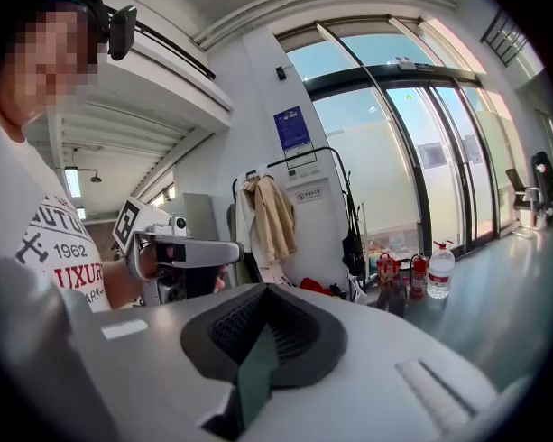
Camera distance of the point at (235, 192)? That's 1359 millimetres.
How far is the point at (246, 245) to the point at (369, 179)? About 1512 millimetres apart.
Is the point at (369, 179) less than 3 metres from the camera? yep
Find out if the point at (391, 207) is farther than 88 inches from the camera nope
